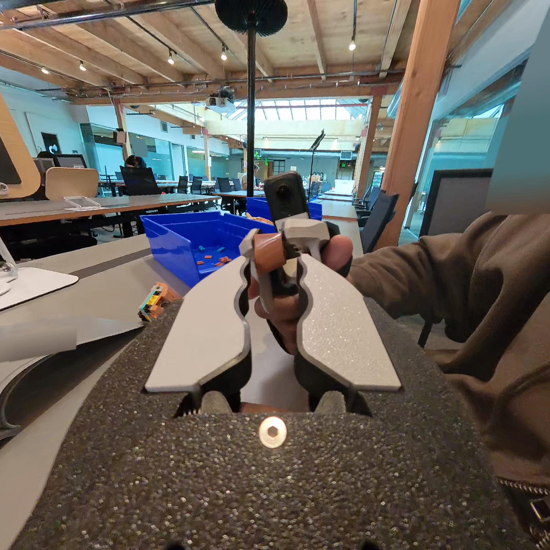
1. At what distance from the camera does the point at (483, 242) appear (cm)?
approx. 30.3 centimeters
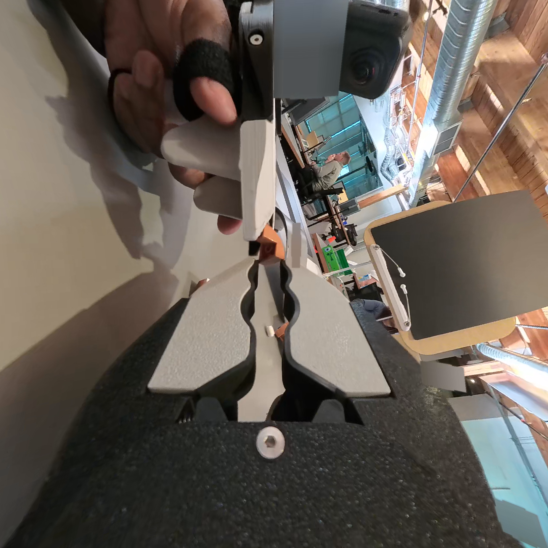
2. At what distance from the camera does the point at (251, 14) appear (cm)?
approx. 11.6 centimeters
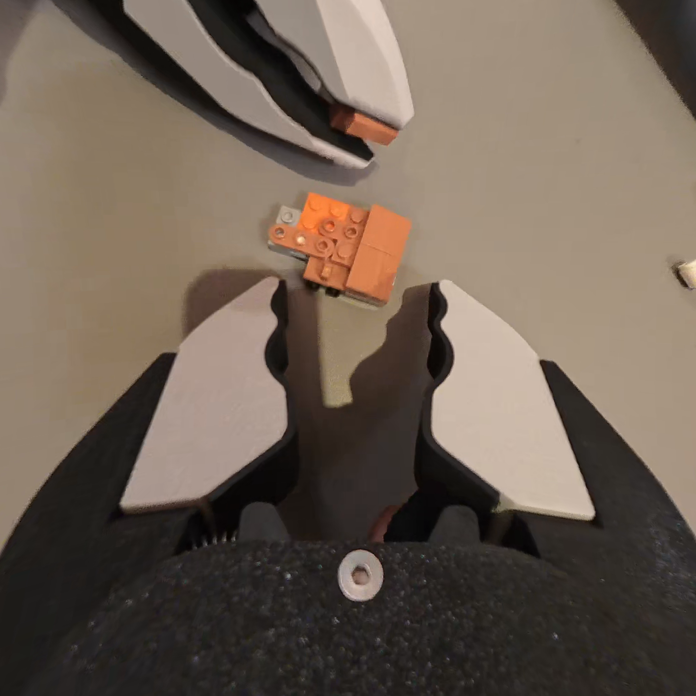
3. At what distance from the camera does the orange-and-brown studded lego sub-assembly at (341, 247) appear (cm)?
approx. 13.3 centimeters
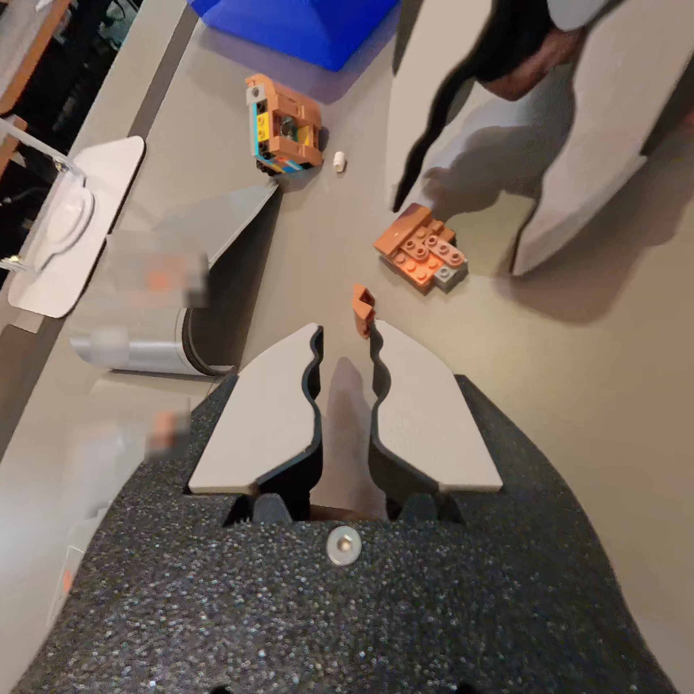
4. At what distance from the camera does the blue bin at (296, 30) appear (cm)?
approx. 22.3 centimeters
